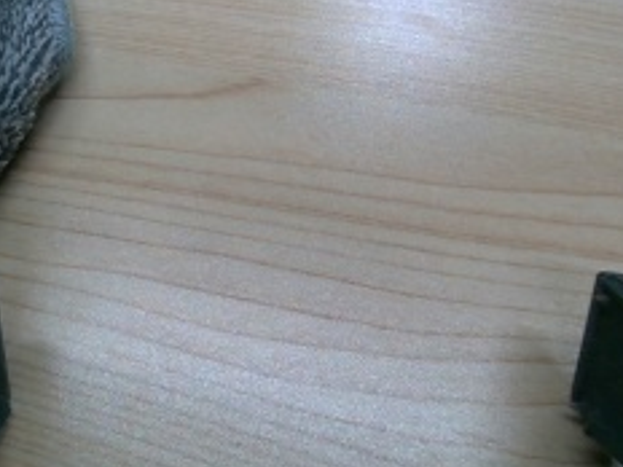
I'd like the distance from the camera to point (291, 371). 98 millimeters.
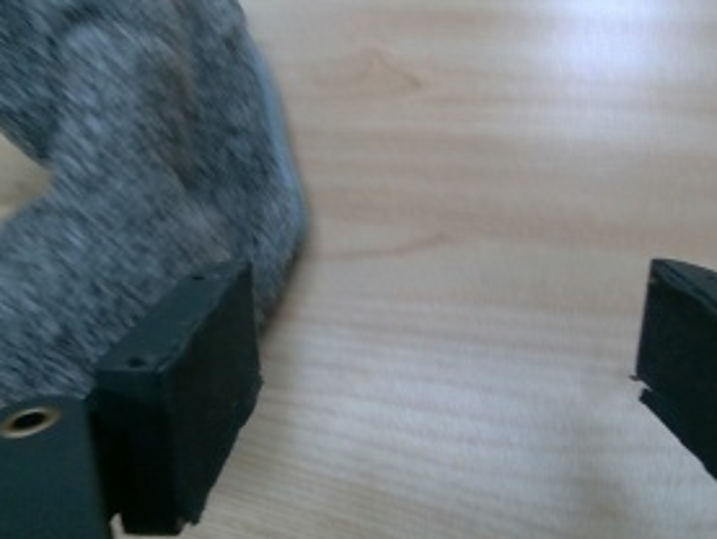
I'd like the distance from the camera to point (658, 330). 90 millimeters.
